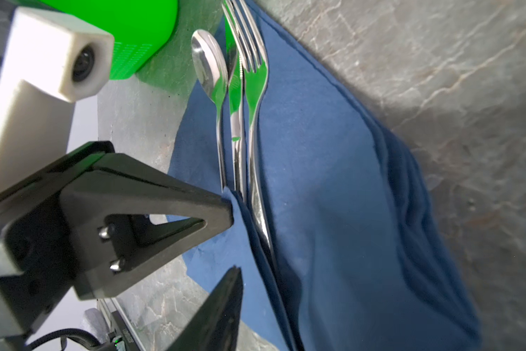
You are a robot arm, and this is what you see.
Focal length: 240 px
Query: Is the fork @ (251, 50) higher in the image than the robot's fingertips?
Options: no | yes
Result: yes
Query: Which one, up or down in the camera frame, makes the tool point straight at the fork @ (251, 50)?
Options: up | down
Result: up
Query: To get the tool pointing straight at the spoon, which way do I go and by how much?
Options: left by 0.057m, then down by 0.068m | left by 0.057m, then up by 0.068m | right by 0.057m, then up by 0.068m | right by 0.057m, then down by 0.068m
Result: left by 0.057m, then up by 0.068m
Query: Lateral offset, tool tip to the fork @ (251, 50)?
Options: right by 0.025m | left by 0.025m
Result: left by 0.025m
